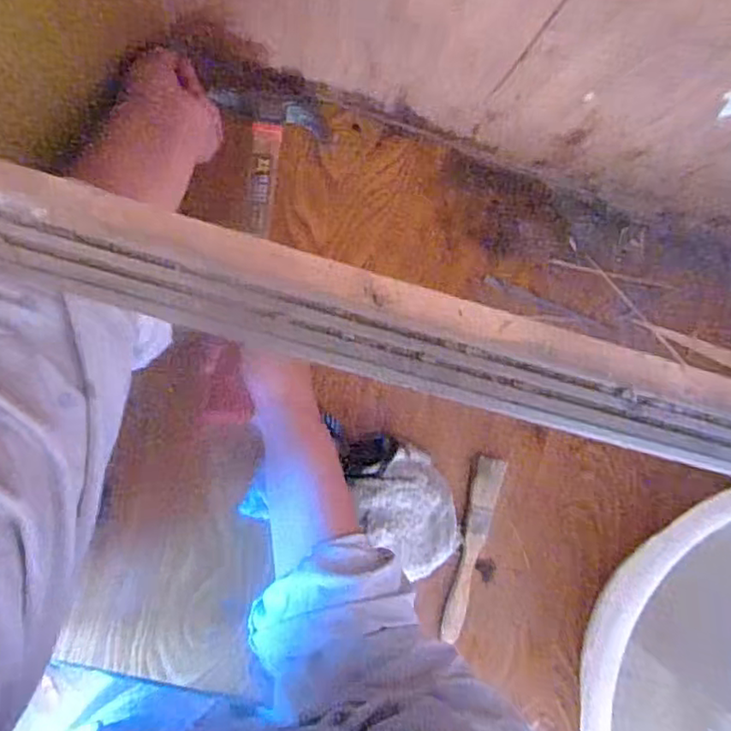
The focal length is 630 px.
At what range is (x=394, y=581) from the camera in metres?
0.444

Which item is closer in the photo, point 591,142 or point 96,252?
point 96,252

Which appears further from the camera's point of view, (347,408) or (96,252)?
(347,408)

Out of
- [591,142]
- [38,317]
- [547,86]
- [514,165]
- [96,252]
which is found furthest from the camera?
[514,165]

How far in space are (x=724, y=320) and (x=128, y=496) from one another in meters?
0.595

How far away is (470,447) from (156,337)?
314 mm

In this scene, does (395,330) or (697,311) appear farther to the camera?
(697,311)

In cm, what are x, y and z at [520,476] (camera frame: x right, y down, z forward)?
(14.2, 10.2, 57.9)

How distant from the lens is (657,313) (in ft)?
2.072

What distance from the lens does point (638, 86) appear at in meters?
0.437

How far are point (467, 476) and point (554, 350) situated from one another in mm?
337

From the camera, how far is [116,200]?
228 mm

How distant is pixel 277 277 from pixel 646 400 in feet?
0.515

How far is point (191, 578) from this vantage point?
545 mm

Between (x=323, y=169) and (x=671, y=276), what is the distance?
1.174ft

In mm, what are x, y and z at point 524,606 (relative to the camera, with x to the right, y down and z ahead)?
(147, 223, 582)

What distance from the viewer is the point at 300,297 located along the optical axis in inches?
9.32

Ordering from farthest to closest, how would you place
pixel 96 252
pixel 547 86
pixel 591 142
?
pixel 591 142 → pixel 547 86 → pixel 96 252

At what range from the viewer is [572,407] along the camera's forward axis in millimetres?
255

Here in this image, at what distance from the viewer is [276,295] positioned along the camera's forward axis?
236mm

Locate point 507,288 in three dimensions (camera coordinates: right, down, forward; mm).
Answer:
(134, -72, 596)

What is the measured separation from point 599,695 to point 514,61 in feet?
1.518

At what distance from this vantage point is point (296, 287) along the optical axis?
0.237 metres
